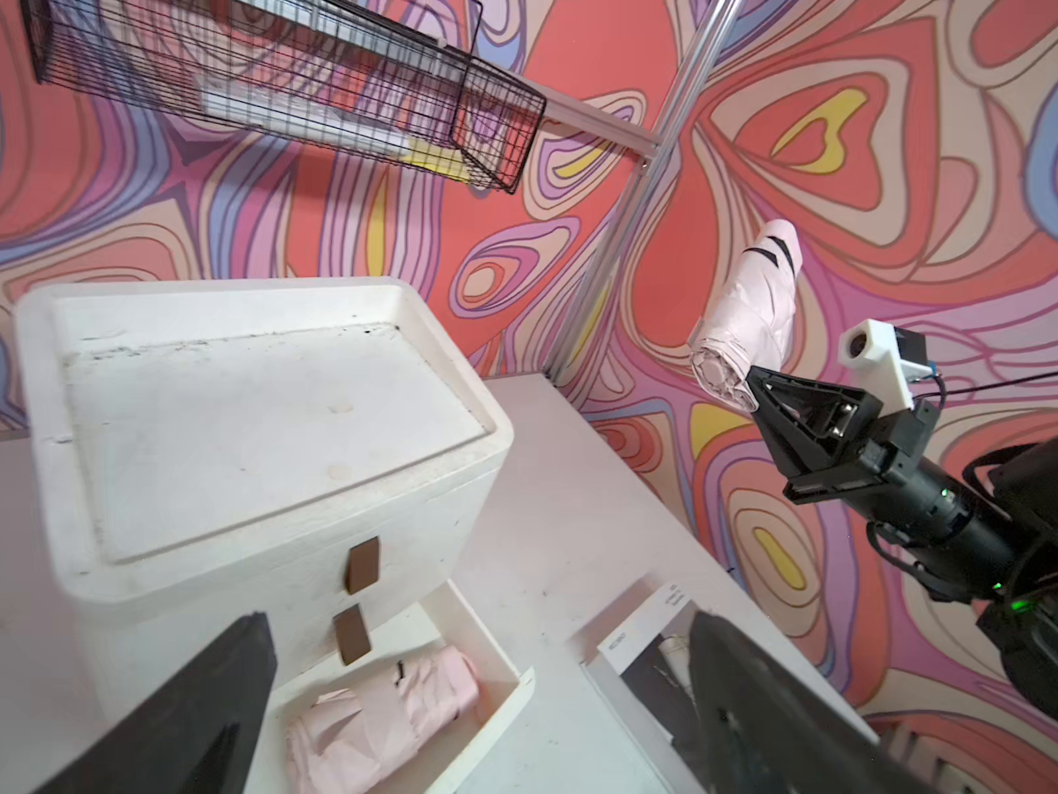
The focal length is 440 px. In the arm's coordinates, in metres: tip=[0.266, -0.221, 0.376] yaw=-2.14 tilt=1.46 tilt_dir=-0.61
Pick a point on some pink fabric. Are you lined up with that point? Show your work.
Pink fabric: pixel (366, 729)
Spot straight below the gripper: below the image
Error right in the image ≈ 0.013 m
Error up in the image ≈ 0.101 m
Image right, in the arm's axes = (cos(yaw), sin(yaw)) = (cos(-2.14), sin(-2.14)) = (-0.539, -0.842)
Image up, in the arm's axes = (-sin(yaw), cos(yaw)) = (0.842, -0.539)
Move = error right × image right + error up × image up = 0.013 × (-0.539, -0.842) + 0.101 × (0.842, -0.539) = (0.078, -0.065) m
Target = tip + move = (0.266, -0.221) + (0.078, -0.065) = (0.344, -0.286) m
Length of the move = √(0.078² + (-0.065)²) = 0.102 m
Lined up (within 0.02 m)? 0.102 ≥ 0.02, so no
